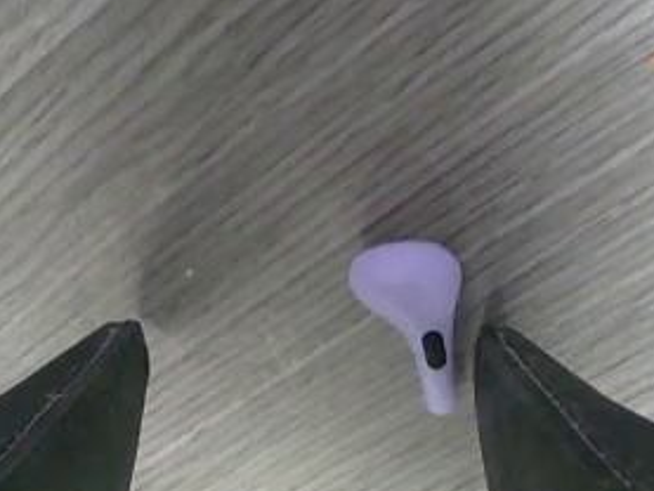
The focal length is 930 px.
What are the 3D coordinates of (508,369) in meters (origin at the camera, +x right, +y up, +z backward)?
(0.024, -0.016, -0.123)

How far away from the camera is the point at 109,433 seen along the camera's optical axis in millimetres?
126

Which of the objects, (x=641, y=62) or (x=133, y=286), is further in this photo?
(x=133, y=286)

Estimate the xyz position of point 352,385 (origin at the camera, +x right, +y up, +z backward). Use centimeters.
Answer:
(0.4, -2.4, -15.8)

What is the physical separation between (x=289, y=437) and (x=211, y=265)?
0.036 metres

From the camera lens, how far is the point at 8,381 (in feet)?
0.546

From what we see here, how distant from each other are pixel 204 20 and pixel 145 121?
0.061 ft

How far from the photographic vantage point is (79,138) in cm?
14.3

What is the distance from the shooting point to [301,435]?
164mm

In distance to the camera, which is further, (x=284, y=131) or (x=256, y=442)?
(x=256, y=442)

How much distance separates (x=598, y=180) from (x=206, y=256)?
0.062m

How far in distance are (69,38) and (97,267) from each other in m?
0.038

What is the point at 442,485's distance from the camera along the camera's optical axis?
16.5cm

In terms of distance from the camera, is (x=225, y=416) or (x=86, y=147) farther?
(x=225, y=416)

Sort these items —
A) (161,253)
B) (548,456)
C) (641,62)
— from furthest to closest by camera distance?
(161,253), (641,62), (548,456)

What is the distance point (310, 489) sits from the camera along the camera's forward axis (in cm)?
16.9

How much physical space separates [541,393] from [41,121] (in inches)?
3.35

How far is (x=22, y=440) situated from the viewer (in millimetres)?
95

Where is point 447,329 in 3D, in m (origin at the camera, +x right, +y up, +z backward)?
(0.019, -0.013, -0.146)

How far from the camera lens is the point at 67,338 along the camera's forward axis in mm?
161

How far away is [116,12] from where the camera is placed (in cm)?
13.3

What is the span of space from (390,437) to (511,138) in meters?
0.058

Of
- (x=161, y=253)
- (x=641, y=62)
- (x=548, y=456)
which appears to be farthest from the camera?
(x=161, y=253)
